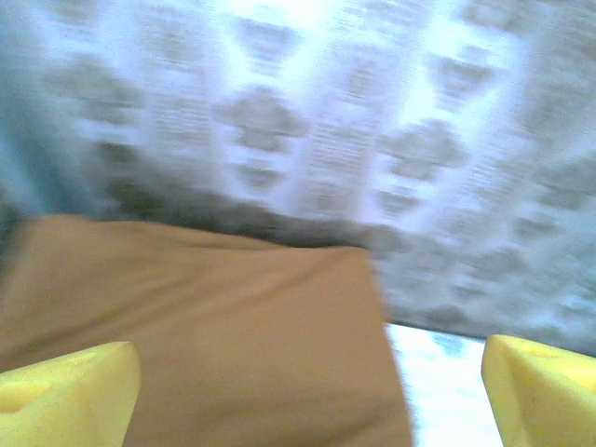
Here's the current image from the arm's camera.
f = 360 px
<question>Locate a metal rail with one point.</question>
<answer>I can't find the metal rail in this picture.</answer>
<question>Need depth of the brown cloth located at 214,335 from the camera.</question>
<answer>Somewhere near 316 mm.</answer>
